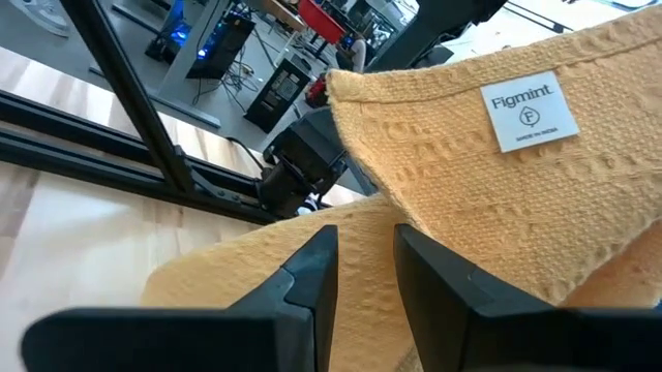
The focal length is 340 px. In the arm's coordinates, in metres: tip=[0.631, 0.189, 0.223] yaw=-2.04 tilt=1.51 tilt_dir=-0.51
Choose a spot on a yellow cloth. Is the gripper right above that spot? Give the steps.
Yellow cloth: pixel (539, 210)
Going straight down, the gripper lands: below the picture
Gap right in the picture: about 0.054 m
Gap up in the picture: about 0.019 m
Picture right, in the arm's axes = (cos(yaw), sin(yaw)) = (cos(-2.04), sin(-2.04)) = (-0.452, -0.892)
Picture up, in the arm's axes = (-sin(yaw), cos(yaw)) = (0.892, -0.452)
Move = gap right * picture right + gap up * picture up = 0.054 * (-0.452, -0.892) + 0.019 * (0.892, -0.452) = (-0.007, -0.057) m
Target = tip + move = (0.631, 0.189) + (-0.007, -0.057) = (0.624, 0.132) m
Length of the move = sqrt((-0.007)^2 + (-0.057)^2) = 0.057 m
Lined up (within 0.02 m)? 0.057 >= 0.02, so no
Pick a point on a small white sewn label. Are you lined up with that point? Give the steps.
Small white sewn label: pixel (532, 118)
Going straight down, the gripper lands: below the picture
Gap right in the picture: about 0.036 m
Gap up in the picture: about 0.037 m
Picture right, in the arm's axes = (cos(yaw), sin(yaw)) = (cos(-2.04), sin(-2.04)) = (-0.452, -0.892)
Picture up, in the arm's axes = (-sin(yaw), cos(yaw)) = (0.892, -0.452)
Move = gap right * picture right + gap up * picture up = 0.036 * (-0.452, -0.892) + 0.037 * (0.892, -0.452) = (0.017, -0.049) m
Target = tip + move = (0.631, 0.189) + (0.017, -0.049) = (0.648, 0.140) m
Length of the move = sqrt(0.017^2 + (-0.049)^2) = 0.052 m
Lined up (within 0.02 m)? 0.052 >= 0.02, so no
